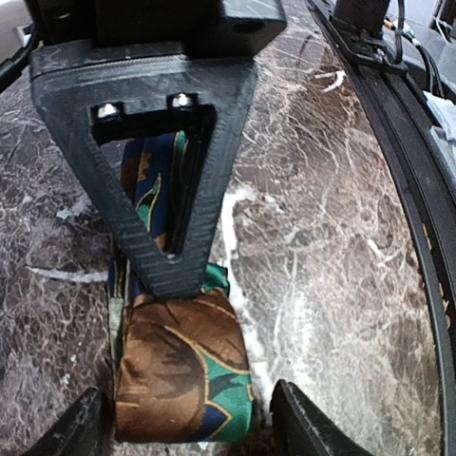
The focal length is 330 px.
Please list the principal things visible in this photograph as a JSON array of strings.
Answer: ["black triangular bracket with two metal screws", "folded or rolled patterned fabric", "marbled surface", "black gripper fingertips", "black rail", "cables"]
To aim at the point seen at x=182, y=375, where should the TCP go, across and up or down? Answer in cm. Digits only. Count right and down as positive.
Answer: [-0.3, -1.6]
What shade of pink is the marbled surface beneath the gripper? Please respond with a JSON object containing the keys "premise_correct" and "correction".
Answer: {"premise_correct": false, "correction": "The marbled surface is not pink; it is a dark greyish brown with pale veins."}
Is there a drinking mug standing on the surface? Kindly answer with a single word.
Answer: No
How far into the scene is the point seen at x=182, y=375, counting from the camera? Answer in cm. Digits only.
Answer: 8.3
